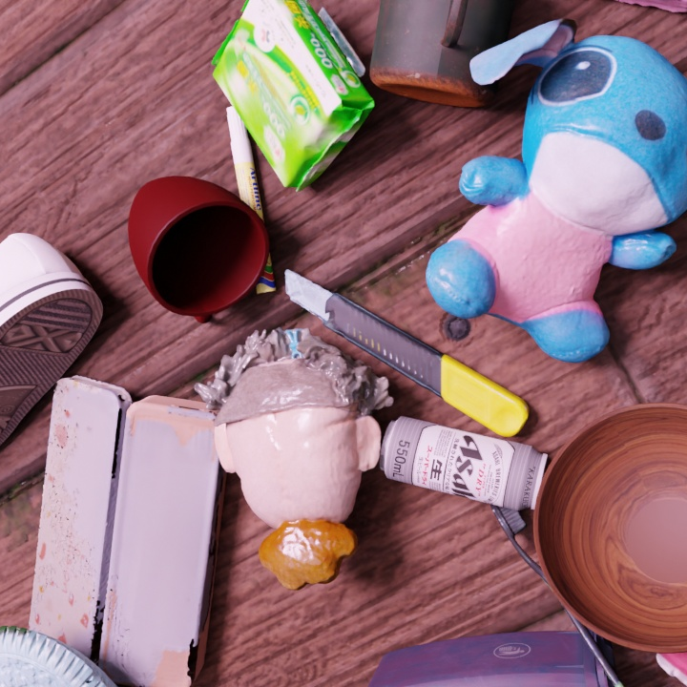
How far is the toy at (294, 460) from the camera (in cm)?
58.7
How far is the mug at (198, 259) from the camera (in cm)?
60.9
